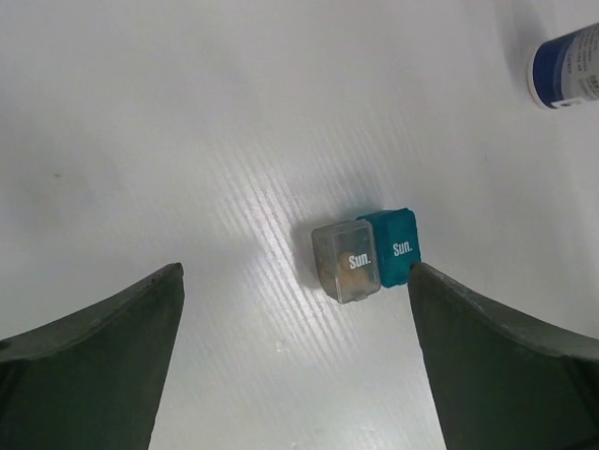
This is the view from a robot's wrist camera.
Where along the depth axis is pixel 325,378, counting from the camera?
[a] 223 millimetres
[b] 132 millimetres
[a] 223 millimetres

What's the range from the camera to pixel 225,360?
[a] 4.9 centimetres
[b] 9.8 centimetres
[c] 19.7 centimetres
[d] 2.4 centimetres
[c] 19.7 centimetres

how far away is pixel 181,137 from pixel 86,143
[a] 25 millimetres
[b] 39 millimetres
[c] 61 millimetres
[b] 39 millimetres

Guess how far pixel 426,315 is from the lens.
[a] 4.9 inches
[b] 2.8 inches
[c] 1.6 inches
[a] 4.9 inches

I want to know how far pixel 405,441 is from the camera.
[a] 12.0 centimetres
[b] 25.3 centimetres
[b] 25.3 centimetres

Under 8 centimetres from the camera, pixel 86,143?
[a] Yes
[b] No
[b] No

